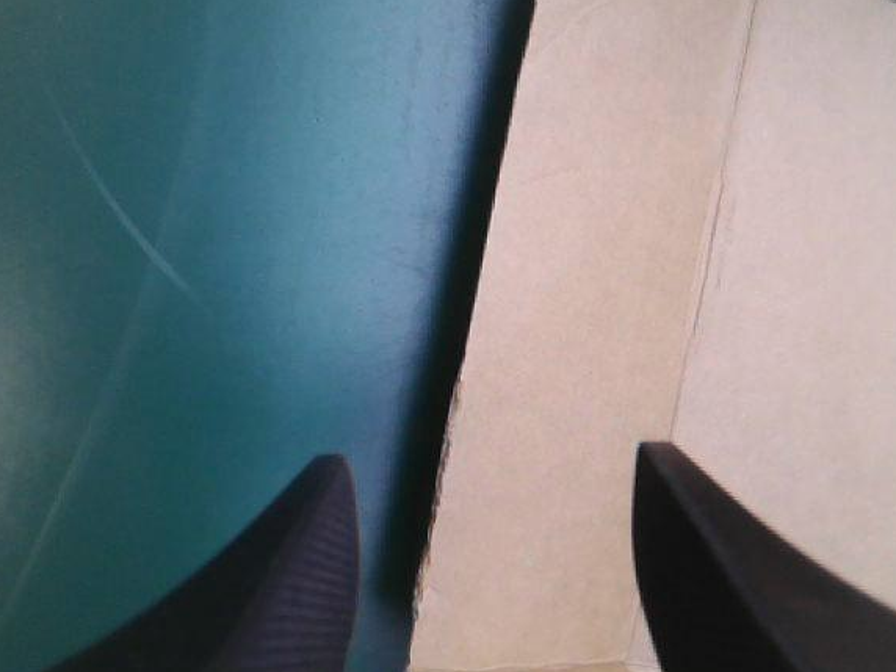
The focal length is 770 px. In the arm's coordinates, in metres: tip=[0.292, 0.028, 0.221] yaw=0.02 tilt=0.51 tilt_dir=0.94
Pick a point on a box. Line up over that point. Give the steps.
Box: pixel (602, 359)
Going straight down, the gripper lands at: (347, 413)
Error right in the picture ~ 0.096 m
Error up in the picture ~ 0.014 m
Picture right, in the arm's axes = (cos(yaw), sin(yaw)) = (cos(0.02), sin(0.02)) = (1.000, 0.020)
Picture up, in the arm's axes = (-sin(yaw), cos(yaw)) = (-0.020, 1.000)
Move = error right * picture right + error up * picture up = 0.096 * (1.000, 0.020) + 0.014 * (-0.020, 1.000) = (0.096, 0.016) m
Goal = tip + move = (0.292, 0.028) + (0.096, 0.016) = (0.388, 0.044) m
Distance to move = sqrt(0.096**2 + 0.016**2) = 0.097 m
Already lined up (within 0.02 m)? 0.097 >= 0.02, so no
